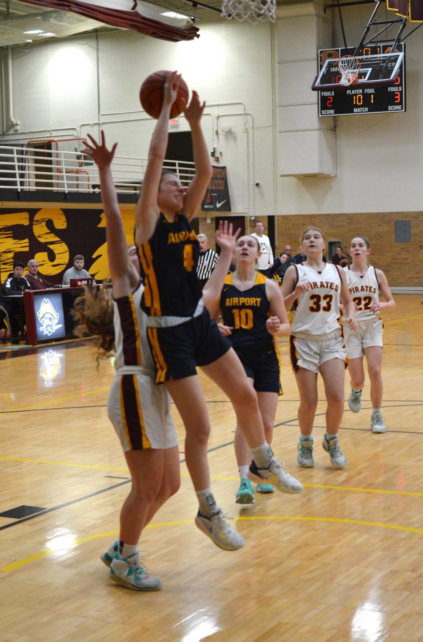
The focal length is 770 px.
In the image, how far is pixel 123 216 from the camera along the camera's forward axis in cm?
2045

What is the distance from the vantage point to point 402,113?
21.7 m

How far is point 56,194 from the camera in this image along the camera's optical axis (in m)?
18.0

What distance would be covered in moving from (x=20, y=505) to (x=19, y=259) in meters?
13.4

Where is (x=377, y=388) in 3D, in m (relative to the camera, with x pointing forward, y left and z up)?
(6.89, -1.48, -0.60)

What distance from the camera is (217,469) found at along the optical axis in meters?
5.80

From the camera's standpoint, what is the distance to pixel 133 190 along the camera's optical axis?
74.3 ft

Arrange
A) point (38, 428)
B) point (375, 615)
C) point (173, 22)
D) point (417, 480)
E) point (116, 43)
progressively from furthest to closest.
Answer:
point (116, 43) > point (173, 22) > point (38, 428) > point (417, 480) > point (375, 615)

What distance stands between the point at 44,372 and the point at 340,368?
627 centimetres

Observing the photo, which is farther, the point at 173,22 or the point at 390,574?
the point at 173,22

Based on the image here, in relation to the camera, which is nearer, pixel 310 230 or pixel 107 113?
pixel 310 230

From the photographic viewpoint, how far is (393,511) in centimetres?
469

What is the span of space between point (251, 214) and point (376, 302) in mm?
17298

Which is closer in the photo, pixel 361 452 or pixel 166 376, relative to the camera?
pixel 166 376

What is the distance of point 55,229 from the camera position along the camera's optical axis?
729 inches

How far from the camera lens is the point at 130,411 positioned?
343 cm

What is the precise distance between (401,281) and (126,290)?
66.3 ft

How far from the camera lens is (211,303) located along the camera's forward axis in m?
4.50

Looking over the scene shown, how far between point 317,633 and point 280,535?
123 cm

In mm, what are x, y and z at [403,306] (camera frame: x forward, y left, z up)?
(19500, -4841, 378)

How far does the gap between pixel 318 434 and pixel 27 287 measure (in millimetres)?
8717

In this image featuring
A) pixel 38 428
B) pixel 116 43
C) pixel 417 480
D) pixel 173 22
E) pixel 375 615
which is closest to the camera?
pixel 375 615

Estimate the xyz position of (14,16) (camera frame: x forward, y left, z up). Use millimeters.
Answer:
(19625, 5007, 7720)
